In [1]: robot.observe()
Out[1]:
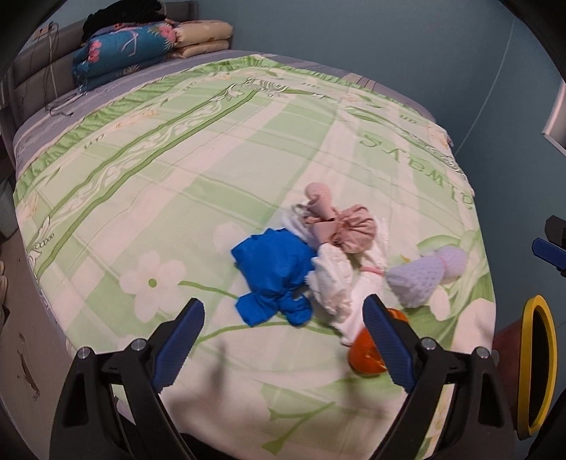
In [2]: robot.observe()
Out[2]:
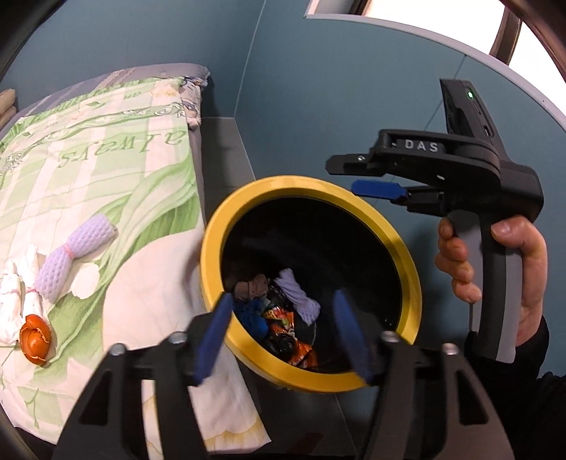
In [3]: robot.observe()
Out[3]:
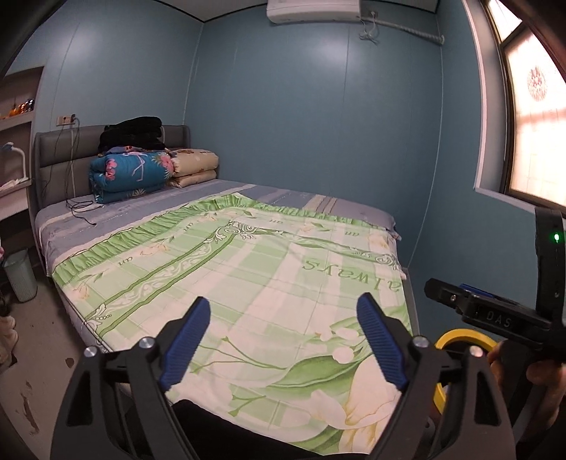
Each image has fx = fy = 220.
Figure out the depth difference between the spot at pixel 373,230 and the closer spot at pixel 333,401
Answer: Around 69.5 cm
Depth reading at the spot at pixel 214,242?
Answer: Around 80.6 cm
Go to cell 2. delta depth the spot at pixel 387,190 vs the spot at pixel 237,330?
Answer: Around 3.6 cm
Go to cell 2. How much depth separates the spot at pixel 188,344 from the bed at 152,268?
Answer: Around 16.2 cm
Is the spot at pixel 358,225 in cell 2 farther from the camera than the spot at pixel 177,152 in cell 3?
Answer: No
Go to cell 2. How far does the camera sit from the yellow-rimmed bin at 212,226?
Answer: Around 21.1 cm
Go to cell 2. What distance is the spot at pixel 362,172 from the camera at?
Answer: Around 15.9 cm
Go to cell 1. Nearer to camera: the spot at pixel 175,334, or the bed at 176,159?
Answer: The spot at pixel 175,334
